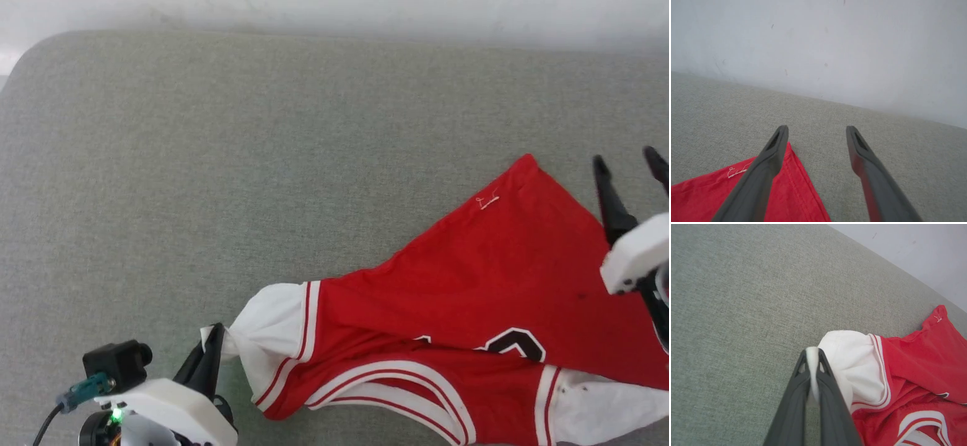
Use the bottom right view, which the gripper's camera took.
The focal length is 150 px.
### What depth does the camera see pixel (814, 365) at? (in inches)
3.3 inches

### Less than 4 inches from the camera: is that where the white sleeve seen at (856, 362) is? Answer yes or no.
no

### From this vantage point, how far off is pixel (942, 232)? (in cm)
44.3 centimetres

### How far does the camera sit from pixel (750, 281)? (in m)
0.165 metres

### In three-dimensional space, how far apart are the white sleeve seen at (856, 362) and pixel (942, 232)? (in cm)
57.2 centimetres

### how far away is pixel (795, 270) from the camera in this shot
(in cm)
19.9 centimetres

